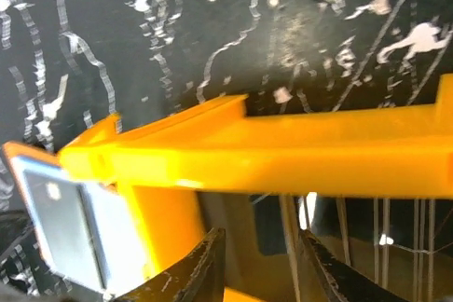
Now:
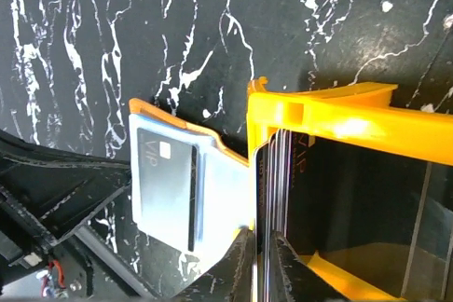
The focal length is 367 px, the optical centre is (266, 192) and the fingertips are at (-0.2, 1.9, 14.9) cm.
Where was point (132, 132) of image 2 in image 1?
[20, 176]
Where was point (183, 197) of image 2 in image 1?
[81, 238]
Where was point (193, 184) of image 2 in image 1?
[88, 223]
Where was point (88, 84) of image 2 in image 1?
out of view
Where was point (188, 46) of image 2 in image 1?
[40, 74]
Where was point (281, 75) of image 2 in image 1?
[138, 88]
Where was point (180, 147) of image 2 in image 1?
[65, 187]
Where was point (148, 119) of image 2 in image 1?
[29, 160]
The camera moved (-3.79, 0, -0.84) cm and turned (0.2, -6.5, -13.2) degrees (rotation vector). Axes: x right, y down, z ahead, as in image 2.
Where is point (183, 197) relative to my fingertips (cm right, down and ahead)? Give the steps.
In image 1: (81, 238)
Lens distortion: small
Without the rotation = (81, 238) rotated by (-0.2, 6.5, 13.2) degrees = (125, 200)
Shift in x = 125 - 183 = -58 px
Pixels from centre = 125 - 266 = -141 px
Depth = (focal length * move right - pixels from centre * move ahead) / shift = (367 * (-3.79) - (-141) * (-0.84)) / (-58) = (-1390.93 - 118.44) / (-58) = -1509.37 / (-58) = 26.0 cm
Right of the camera = (x - centre x) * depth / focal length = (183 - 266) * 26.0 / 367 = -5.9 cm
Down from the camera = (y - centre y) * depth / focal length = (197 - 192) * 26.0 / 367 = 0.4 cm
From the fingertips = (right, down, depth) - fingertips = (-5.9, 0.4, 26.0) - (-0.2, 1.9, 14.9) = (-5.7, -1.5, 11.1) cm
Between the fingers? no
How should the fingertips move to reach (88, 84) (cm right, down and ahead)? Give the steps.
In image 1: out of view, so can't triangulate
Estimated depth ~ 30.8 cm
Right of the camera ~ -15.2 cm
Down from the camera ~ -9.2 cm
From the fingertips = (right, down, depth) - fingertips = (-15.2, -9.2, 30.8) - (-0.2, 1.9, 14.9) = (-15.0, -11.1, 15.9) cm
Between the fingers? no
